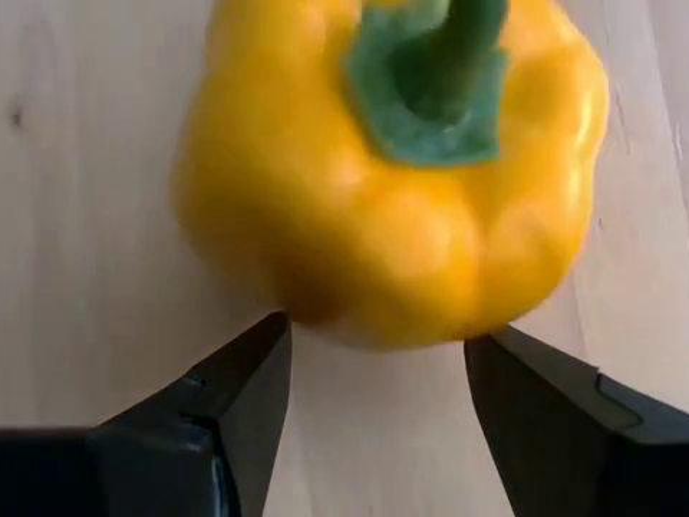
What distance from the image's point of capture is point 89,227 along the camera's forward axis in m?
0.131

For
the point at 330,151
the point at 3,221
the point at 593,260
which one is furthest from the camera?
the point at 593,260

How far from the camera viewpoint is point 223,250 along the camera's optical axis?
0.080 meters

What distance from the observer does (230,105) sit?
7.0 cm

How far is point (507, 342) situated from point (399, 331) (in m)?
0.029

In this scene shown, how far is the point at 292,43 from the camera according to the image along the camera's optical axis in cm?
7.1

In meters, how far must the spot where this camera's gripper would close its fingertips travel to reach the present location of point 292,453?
0.053

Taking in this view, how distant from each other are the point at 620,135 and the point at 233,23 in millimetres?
142

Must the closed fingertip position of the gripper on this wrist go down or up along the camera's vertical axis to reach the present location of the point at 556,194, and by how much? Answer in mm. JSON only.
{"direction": "up", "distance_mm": 29}

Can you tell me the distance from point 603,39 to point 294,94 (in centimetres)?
14.4

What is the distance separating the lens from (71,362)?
12.8 cm

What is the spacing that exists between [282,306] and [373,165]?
0.113 ft

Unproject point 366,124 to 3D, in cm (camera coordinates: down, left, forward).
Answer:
(-2.0, -0.3, 7.0)

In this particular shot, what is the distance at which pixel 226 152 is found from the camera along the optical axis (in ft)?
0.230

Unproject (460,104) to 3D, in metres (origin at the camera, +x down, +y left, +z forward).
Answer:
(-0.023, -0.017, 0.069)

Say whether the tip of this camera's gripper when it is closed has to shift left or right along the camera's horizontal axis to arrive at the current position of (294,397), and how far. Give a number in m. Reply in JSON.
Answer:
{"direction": "left", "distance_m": 0.024}

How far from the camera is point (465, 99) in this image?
6.9 cm

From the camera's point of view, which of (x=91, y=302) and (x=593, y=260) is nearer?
(x=91, y=302)

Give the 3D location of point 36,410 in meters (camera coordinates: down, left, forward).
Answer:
(0.041, 0.084, 0.126)

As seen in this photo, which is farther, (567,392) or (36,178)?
(36,178)

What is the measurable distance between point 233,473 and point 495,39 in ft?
0.231

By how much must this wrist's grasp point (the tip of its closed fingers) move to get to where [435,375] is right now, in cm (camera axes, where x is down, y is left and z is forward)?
(1.7, -1.8, 3.5)

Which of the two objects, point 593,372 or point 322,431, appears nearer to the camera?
point 593,372

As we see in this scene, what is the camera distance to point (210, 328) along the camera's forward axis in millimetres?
135

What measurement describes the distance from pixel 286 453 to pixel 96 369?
0.059m

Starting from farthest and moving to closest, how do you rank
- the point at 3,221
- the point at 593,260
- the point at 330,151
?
the point at 593,260, the point at 3,221, the point at 330,151

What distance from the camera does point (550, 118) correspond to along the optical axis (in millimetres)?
74
